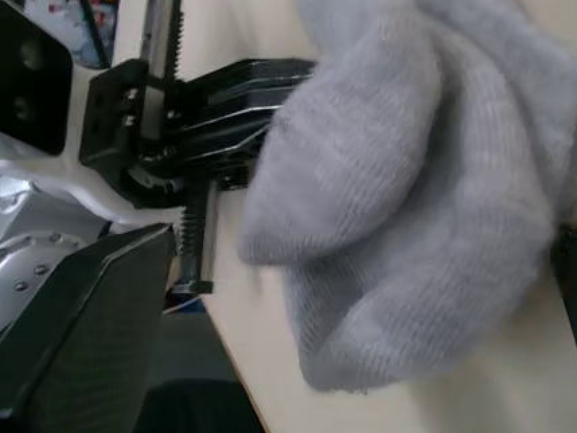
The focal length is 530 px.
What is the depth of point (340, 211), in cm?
8.8
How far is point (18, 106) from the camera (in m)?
0.153
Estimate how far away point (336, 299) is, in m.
0.106
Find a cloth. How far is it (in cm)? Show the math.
Pixel: (422, 170)
Edges: (240, 239), (566, 46)
Apparent size = √((566 − 240)² + (239 − 46)²) = 379 px
Actual size ≈ 7.0 cm
Depth = focal length × actual size / apparent size = 530 × 7.0 / 379 = 9.8 cm
